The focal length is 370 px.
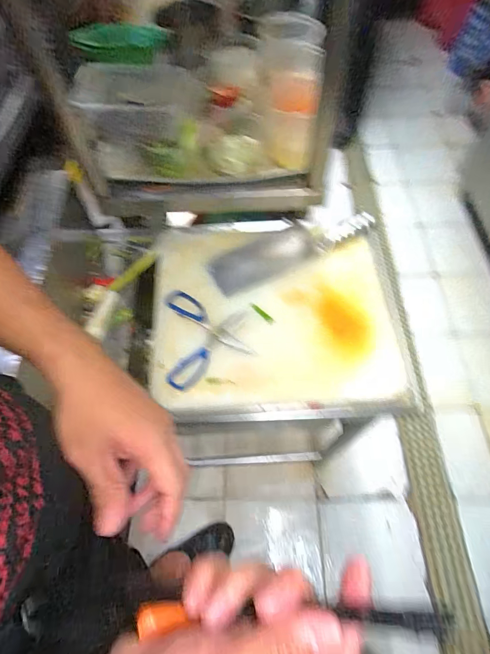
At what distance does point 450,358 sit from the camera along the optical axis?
4.824 feet

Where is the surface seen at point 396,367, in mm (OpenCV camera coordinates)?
(236, 63, 576)

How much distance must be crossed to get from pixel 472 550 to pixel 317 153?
1273mm

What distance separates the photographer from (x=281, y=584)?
198 millimetres

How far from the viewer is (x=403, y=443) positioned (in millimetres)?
1295

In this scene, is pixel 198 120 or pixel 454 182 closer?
pixel 198 120

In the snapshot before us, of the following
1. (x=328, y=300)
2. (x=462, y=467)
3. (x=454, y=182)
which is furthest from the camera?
(x=454, y=182)

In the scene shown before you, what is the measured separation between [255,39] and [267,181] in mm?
301

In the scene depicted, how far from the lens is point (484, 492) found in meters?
1.229

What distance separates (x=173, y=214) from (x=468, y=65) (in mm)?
2308

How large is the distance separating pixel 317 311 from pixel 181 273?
252mm

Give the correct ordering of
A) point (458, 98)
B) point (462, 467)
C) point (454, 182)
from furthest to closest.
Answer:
1. point (458, 98)
2. point (454, 182)
3. point (462, 467)

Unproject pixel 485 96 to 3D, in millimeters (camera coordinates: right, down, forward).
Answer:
(1274, -1222, 1964)

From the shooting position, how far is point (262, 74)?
2.302 feet

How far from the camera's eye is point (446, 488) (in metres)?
1.228

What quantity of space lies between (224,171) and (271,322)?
0.930 feet

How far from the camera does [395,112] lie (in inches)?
81.85

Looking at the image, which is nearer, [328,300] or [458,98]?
[328,300]

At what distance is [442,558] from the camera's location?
1134 millimetres

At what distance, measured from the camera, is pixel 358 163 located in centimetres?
192.4

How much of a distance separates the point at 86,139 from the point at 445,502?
141.2cm

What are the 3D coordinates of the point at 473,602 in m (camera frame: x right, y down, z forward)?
(0.668, 0.804, 1.083)

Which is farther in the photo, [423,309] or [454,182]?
[454,182]
